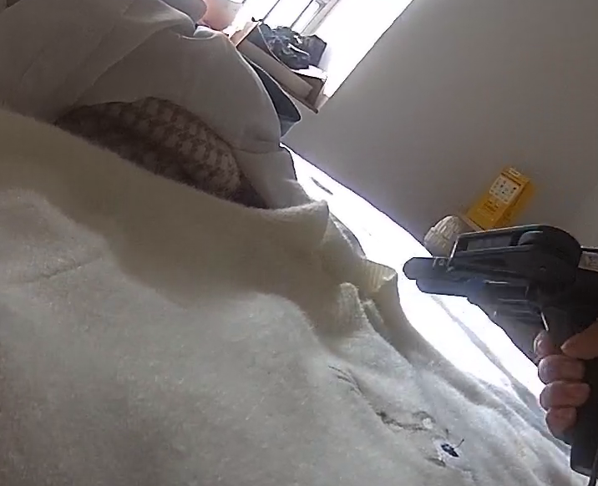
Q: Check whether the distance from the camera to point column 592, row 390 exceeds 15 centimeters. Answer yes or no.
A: Yes.
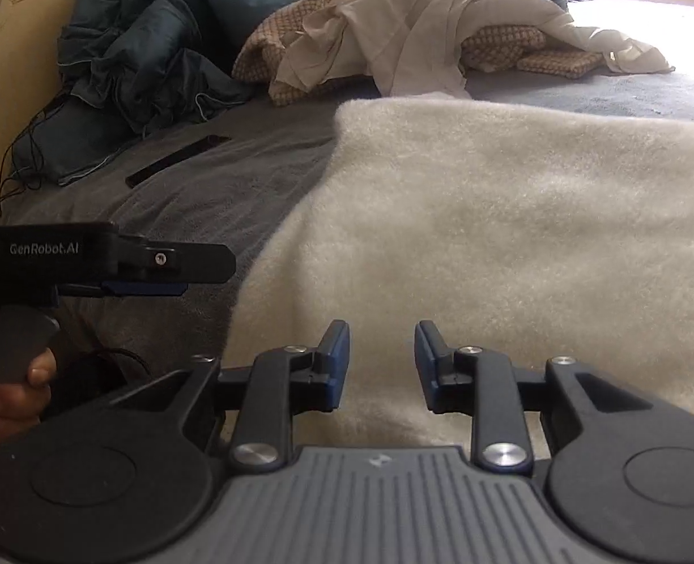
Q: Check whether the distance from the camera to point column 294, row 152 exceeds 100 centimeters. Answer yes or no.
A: No.
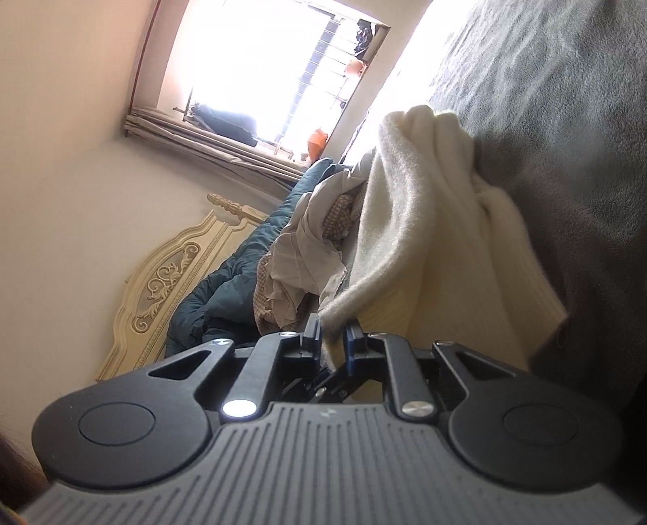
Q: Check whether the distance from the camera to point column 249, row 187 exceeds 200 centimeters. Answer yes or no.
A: Yes.
